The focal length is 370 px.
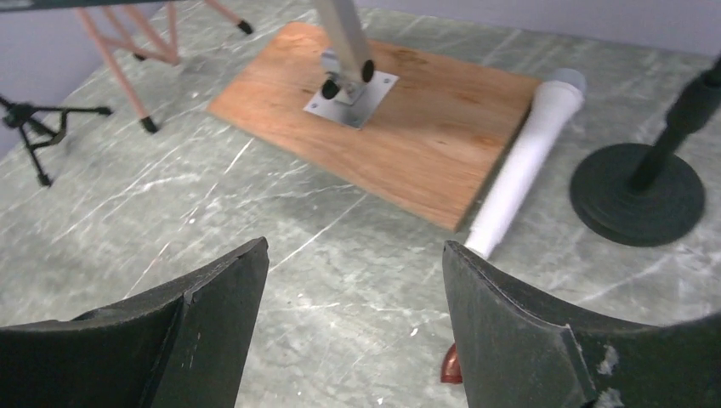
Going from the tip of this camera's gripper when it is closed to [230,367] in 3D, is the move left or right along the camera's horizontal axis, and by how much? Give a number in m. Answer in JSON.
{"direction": "left", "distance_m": 0.035}

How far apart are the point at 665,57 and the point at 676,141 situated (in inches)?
8.86

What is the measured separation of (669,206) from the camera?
1.085 ft

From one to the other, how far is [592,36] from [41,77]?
96.1 cm

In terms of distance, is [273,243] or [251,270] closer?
[251,270]

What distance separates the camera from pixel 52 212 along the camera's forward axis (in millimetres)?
580

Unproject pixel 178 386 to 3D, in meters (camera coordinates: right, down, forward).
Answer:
(-0.042, 0.041, 0.081)

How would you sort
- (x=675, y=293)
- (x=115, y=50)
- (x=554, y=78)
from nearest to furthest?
(x=675, y=293) → (x=554, y=78) → (x=115, y=50)

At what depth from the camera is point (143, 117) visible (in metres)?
0.593

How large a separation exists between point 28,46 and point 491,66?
2.733 feet

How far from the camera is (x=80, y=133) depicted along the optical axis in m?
0.670

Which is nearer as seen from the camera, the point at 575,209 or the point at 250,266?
the point at 250,266

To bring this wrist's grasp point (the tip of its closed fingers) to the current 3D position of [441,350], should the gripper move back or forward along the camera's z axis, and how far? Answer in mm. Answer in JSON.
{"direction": "forward", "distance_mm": 188}

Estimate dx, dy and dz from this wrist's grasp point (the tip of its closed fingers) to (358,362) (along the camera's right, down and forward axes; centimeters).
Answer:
(-0.3, 13.4, 20.2)

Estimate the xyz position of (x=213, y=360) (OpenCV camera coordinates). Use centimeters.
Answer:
(-4.1, 4.3, 9.9)

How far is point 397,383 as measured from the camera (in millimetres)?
334

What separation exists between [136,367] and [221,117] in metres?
0.556

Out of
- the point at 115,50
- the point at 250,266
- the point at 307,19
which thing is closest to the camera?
the point at 250,266

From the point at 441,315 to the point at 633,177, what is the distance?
219 millimetres

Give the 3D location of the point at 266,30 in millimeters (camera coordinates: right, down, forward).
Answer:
(-184, -315, 671)

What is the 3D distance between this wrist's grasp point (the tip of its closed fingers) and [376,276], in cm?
24.6

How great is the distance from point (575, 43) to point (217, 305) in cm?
53.4

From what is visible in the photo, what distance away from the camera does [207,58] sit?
679 millimetres

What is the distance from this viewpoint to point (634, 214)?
33.5 cm

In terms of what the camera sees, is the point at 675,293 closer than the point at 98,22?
Yes

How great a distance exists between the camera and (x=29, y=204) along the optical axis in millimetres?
608

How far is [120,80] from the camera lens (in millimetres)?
558
